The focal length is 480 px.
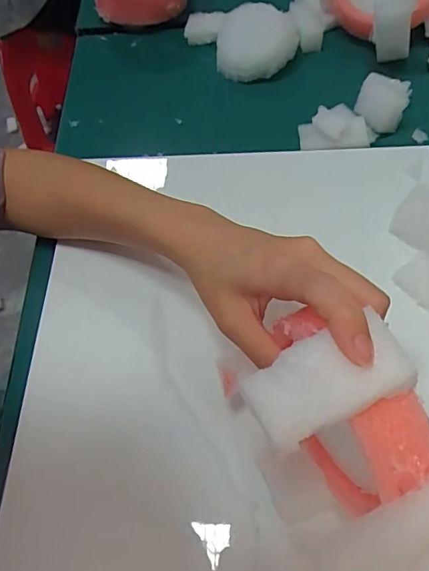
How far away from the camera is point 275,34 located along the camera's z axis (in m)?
0.47

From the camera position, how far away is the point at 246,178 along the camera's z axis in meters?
0.42

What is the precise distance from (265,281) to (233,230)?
56 millimetres

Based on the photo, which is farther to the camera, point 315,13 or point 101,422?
point 315,13

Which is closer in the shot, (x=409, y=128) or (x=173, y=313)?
(x=173, y=313)

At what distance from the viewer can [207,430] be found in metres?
0.29

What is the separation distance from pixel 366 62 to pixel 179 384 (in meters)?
0.35

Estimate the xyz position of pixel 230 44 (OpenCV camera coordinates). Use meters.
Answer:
(0.016, -0.247, 0.488)

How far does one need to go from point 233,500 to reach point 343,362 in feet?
0.46

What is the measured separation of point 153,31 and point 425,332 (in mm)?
411

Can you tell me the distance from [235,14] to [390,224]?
28.0 cm

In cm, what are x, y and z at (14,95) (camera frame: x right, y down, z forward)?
(-48.6, -46.2, 115.8)

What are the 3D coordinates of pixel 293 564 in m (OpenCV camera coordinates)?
(0.040, 0.144, 0.254)

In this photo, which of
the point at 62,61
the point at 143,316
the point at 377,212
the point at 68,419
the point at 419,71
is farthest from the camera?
the point at 62,61

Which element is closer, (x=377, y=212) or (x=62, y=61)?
(x=377, y=212)

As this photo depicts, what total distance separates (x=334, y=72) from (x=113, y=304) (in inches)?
11.67

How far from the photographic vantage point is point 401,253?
345mm

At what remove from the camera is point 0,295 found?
1.22 metres

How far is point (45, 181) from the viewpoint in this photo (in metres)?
0.34

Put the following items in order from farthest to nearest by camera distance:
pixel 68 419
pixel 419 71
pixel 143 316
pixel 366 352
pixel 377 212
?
pixel 419 71 → pixel 377 212 → pixel 143 316 → pixel 68 419 → pixel 366 352

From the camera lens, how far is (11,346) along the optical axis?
1.18m

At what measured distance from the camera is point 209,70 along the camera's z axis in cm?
48.0

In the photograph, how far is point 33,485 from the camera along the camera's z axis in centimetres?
27.9
